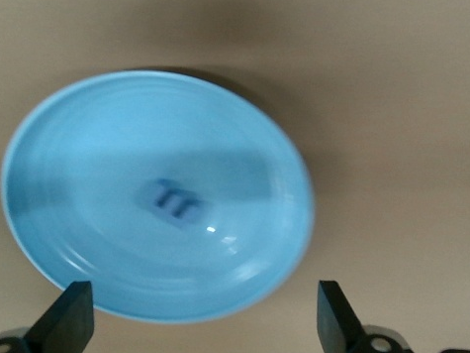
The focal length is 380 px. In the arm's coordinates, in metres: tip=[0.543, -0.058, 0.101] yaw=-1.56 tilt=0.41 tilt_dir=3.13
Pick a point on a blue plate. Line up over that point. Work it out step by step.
Blue plate: at (80, 150)
Going straight down, the gripper lands at: (215, 166)
Gap right in the picture ~ -0.087 m
Gap up in the picture ~ 0.014 m
Picture right, in the arm's axes = (cos(yaw), sin(yaw)) = (cos(-1.56), sin(-1.56)) = (0.011, -1.000)
Picture up, in the arm's axes = (-sin(yaw), cos(yaw)) = (1.000, 0.011)
Move = gap right * picture right + gap up * picture up = -0.087 * (0.011, -1.000) + 0.014 * (1.000, 0.011) = (0.013, 0.087) m
Target = tip + move = (0.543, -0.058) + (0.013, 0.087) = (0.556, 0.029) m
Length of the move = sqrt(0.013**2 + 0.087**2) = 0.088 m
Lined up before moving (within 0.02 m)? 0.088 >= 0.02, so no
